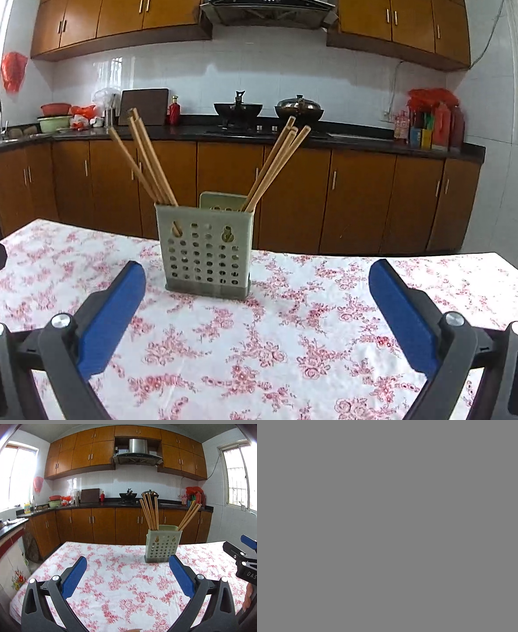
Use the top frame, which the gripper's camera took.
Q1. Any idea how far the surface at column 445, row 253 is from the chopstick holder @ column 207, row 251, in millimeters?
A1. 1982 millimeters

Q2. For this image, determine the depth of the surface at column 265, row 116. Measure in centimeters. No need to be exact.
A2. 189 centimeters

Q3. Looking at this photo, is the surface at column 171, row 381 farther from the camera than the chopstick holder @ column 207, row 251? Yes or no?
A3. No

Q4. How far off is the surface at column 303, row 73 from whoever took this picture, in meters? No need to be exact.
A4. 1.78 meters

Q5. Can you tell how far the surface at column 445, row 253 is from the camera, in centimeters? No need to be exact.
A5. 166 centimeters

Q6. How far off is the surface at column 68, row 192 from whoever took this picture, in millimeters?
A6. 1554 millimeters

